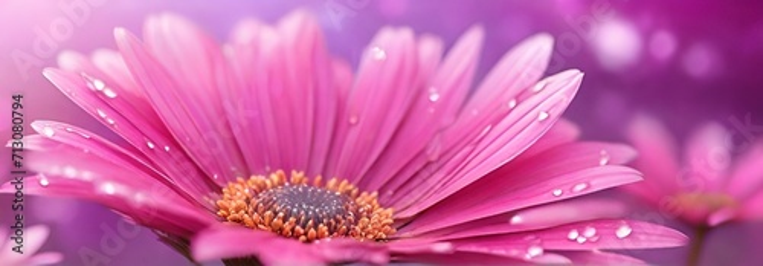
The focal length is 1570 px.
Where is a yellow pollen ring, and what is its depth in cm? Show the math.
Location: (301, 216)
Edges: (217, 201), (392, 220)
Apparent span = sqrt((392 - 217)^2 + (220 - 201)^2) = 176 px
True span ≈ 2.0 cm
Distance = focal length * true span / apparent span = 1570 * 2.0 / 176 = 17.8 cm
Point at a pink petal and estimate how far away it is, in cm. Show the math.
Location: (583, 239)
Edges: (452, 242), (684, 236)
Apparent span = sqrt((684 - 452)^2 + (242 - 236)^2) = 232 px
True span ≈ 2.6 cm
Distance = focal length * true span / apparent span = 1570 * 2.6 / 232 = 17.6 cm
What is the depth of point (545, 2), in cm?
19.1
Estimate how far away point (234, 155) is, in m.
0.19
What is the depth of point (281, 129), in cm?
19.0
